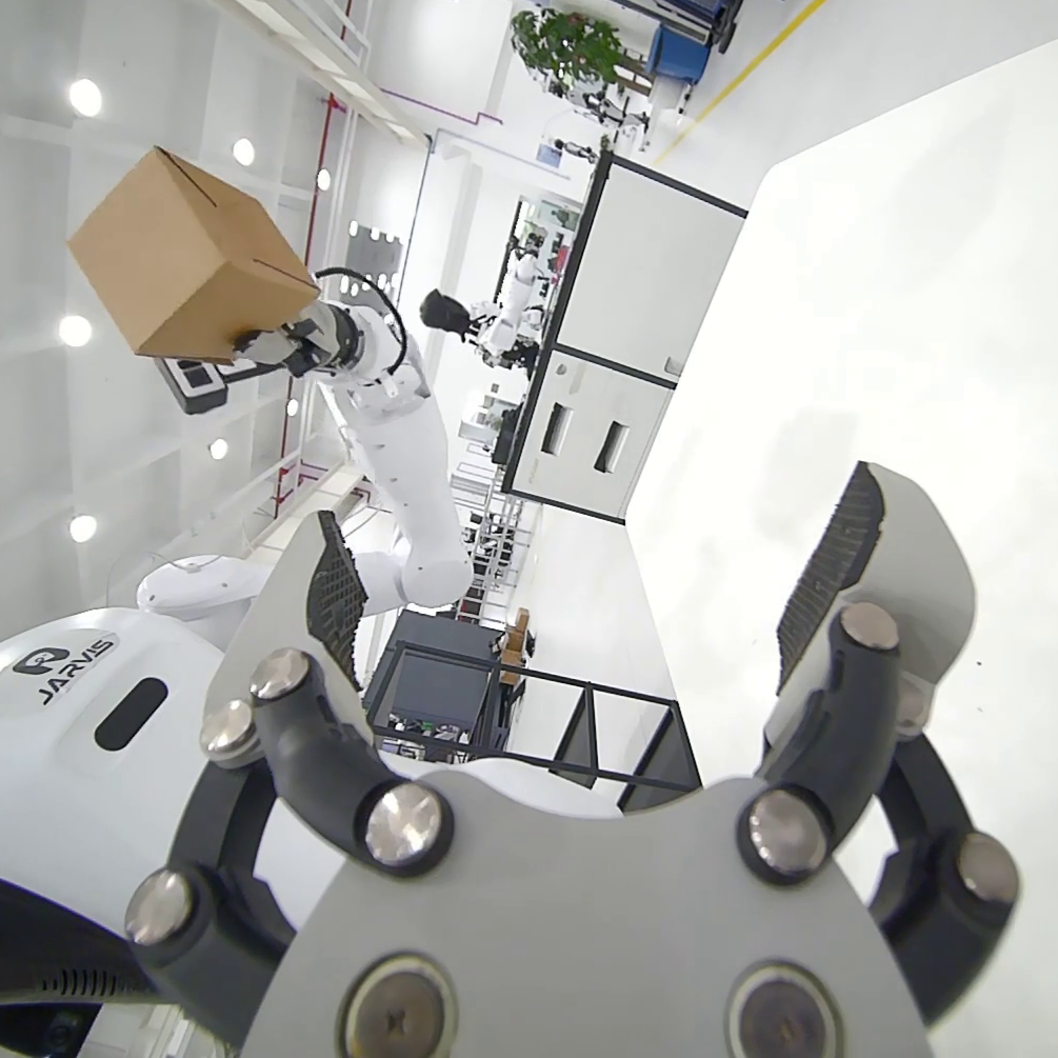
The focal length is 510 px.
Could a parallel gripper set to 7 cm close around the small brown corrugated cardboard carton?
Answer:
No
